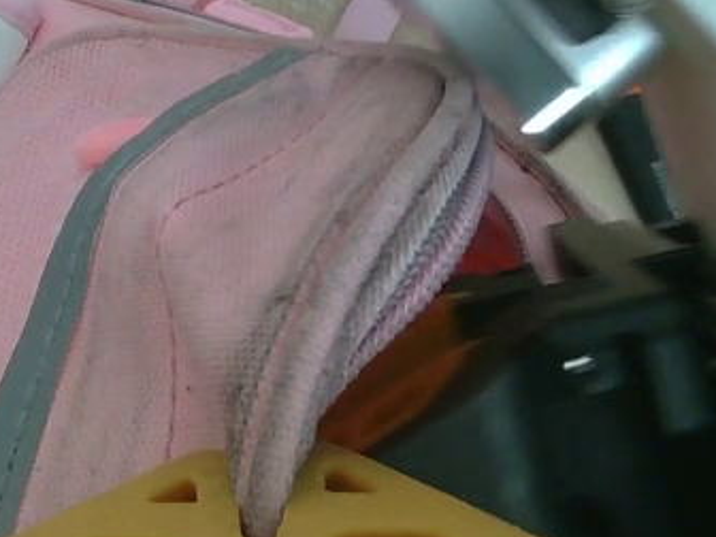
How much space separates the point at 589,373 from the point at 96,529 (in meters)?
0.063

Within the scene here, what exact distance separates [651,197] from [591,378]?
0.321m

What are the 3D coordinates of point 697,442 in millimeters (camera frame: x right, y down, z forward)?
(40, 20, 107)

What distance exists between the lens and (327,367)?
3.27 inches

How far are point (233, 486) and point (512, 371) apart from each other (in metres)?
0.039

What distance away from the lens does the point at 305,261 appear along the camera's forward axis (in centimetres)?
9.0

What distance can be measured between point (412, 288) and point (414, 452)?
20 millimetres

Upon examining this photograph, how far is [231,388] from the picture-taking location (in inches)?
3.39

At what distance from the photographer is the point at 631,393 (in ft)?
0.355

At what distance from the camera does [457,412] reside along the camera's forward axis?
0.101 meters

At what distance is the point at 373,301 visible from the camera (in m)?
0.089

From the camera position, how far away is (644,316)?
4.44 inches

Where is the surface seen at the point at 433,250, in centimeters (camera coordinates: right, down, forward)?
(0.8, -0.2, 9.6)

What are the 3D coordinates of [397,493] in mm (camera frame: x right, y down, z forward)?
(3, 21, 81)

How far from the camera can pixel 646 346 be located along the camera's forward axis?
111 millimetres

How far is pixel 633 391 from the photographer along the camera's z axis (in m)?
0.108
